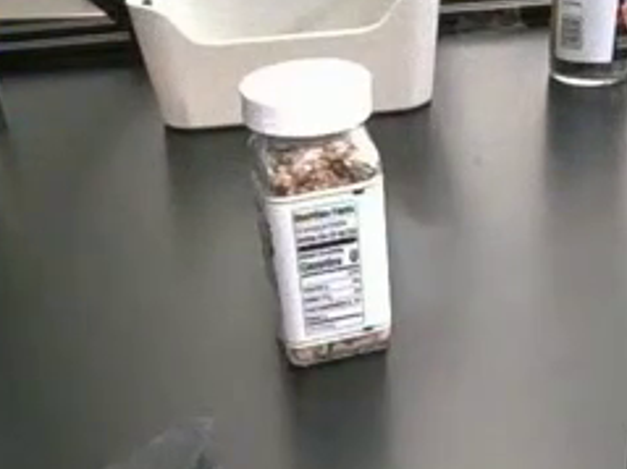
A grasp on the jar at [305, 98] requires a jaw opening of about 4 cm.
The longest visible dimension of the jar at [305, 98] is 11 cm.
